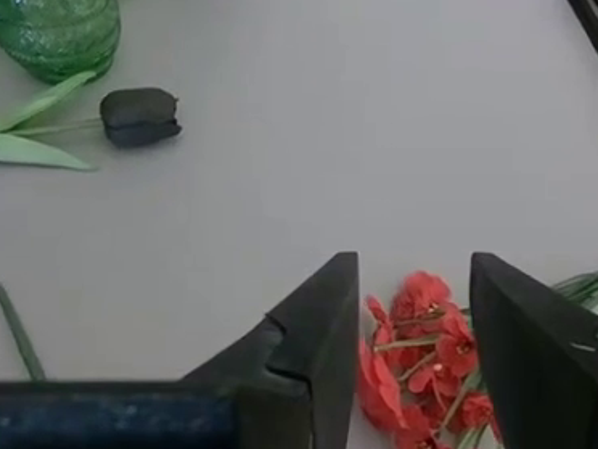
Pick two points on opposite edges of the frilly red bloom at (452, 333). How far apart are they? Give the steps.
Real size ~ 3.5 cm
Edge pixels: (448, 307), (461, 377)
Size in the image = sqrt((461 - 448)**2 + (377 - 307)**2) = 71 px
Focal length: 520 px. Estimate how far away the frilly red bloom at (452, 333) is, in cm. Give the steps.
Depth = focal length * real size / size in the image = 520 * 3.5 / 71 = 25.6 cm
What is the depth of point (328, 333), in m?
0.07
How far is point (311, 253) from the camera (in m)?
0.31
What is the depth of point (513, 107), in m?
0.42
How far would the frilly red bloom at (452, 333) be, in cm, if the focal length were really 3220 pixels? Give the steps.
Depth = focal length * real size / size in the image = 3220 * 3.5 / 71 = 158.7 cm
